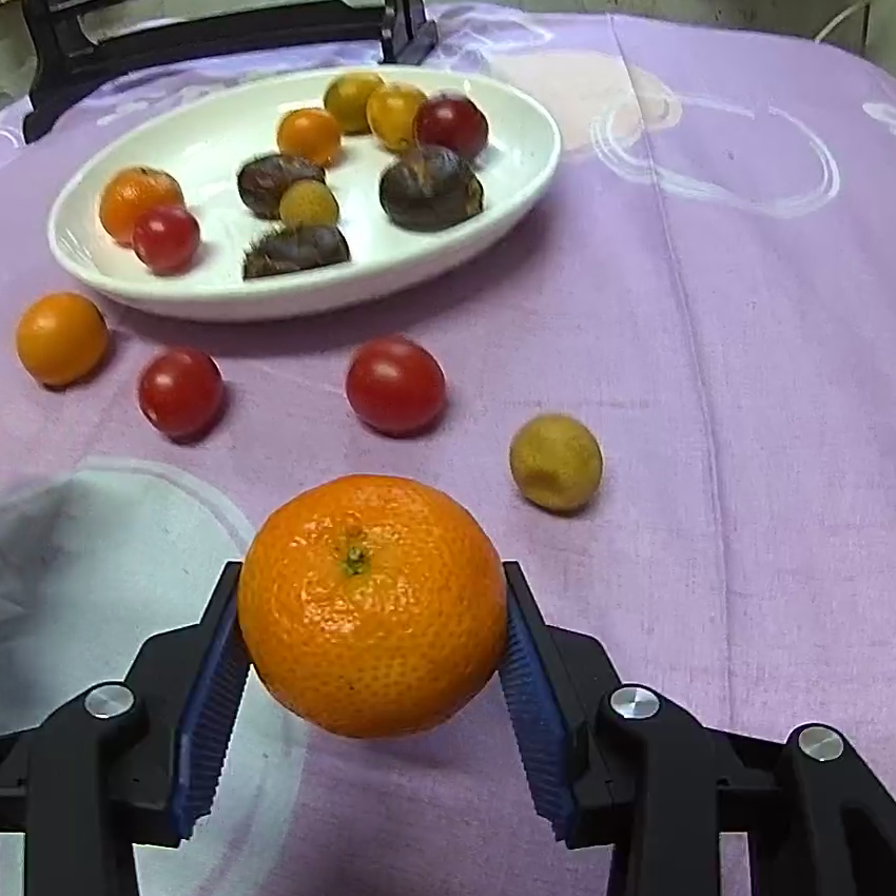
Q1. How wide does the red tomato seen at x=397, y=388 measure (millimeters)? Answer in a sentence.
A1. The span of the red tomato seen at x=397, y=388 from edge to edge is 32 mm.

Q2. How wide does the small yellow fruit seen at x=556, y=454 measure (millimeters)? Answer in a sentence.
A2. The span of the small yellow fruit seen at x=556, y=454 from edge to edge is 26 mm.

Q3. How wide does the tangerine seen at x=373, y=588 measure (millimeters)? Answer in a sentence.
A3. The span of the tangerine seen at x=373, y=588 from edge to edge is 42 mm.

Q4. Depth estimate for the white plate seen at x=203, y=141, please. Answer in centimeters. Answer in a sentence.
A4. The depth of the white plate seen at x=203, y=141 is 37.4 cm.

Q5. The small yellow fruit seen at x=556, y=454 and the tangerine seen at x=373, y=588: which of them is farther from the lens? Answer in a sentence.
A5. In terms of distance to the camera, between the small yellow fruit seen at x=556, y=454 and the tangerine seen at x=373, y=588 the larger belongs to the small yellow fruit.

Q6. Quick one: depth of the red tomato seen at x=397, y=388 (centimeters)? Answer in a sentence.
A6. From the lens, the red tomato seen at x=397, y=388 is about 19.8 cm away.

